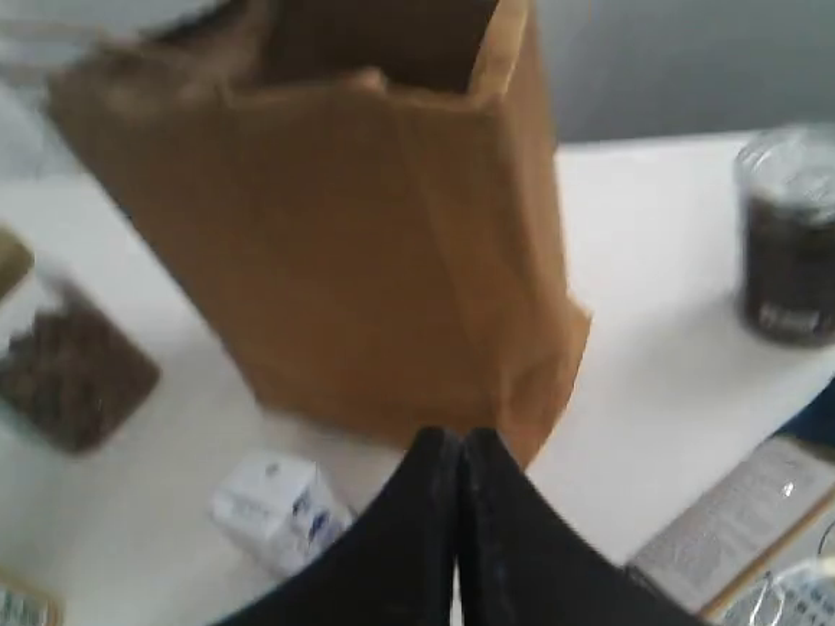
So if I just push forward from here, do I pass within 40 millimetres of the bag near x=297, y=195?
No
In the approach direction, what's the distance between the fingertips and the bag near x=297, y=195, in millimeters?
Approx. 226 millimetres.
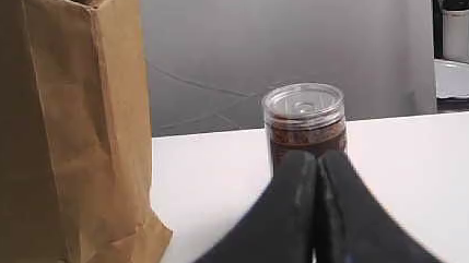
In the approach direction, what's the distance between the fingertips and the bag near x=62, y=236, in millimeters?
Approx. 215 millimetres.
